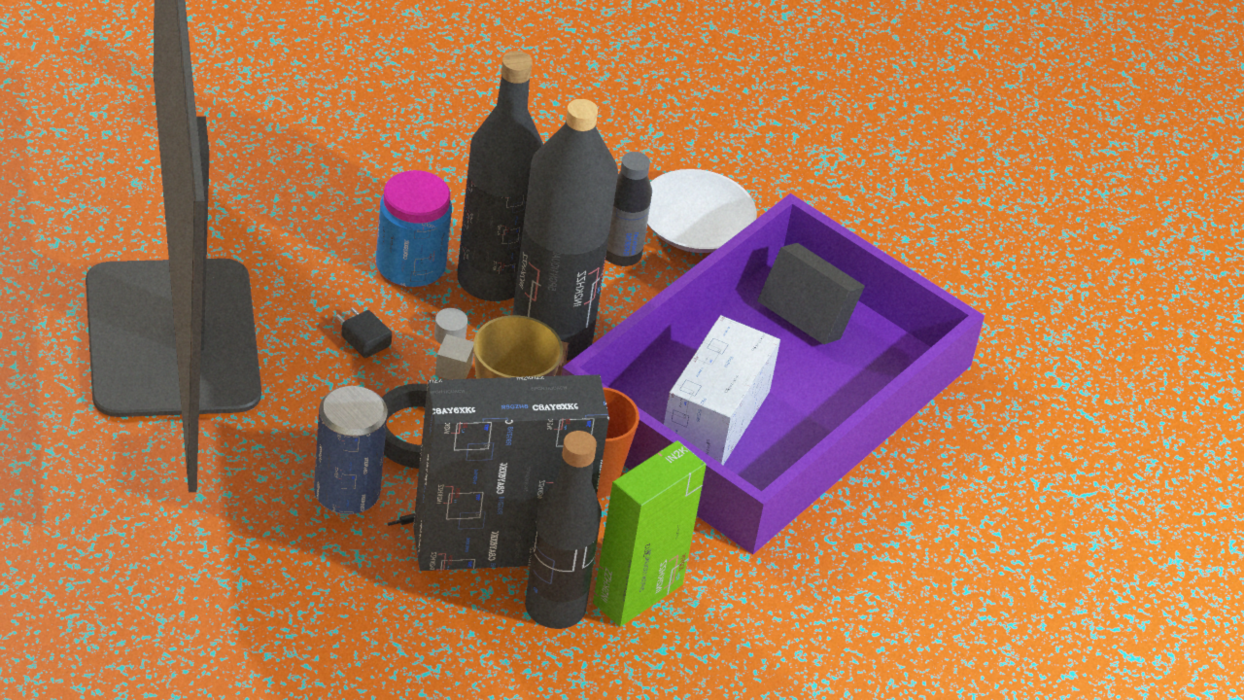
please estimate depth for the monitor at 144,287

331 centimeters

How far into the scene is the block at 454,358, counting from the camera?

326 centimeters

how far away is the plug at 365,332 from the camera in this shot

328 centimeters

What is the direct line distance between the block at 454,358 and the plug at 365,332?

10 centimeters

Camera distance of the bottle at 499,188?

326 centimeters

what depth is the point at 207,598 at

304 centimeters

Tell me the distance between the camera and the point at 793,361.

335 centimeters

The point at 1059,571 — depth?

319 centimeters

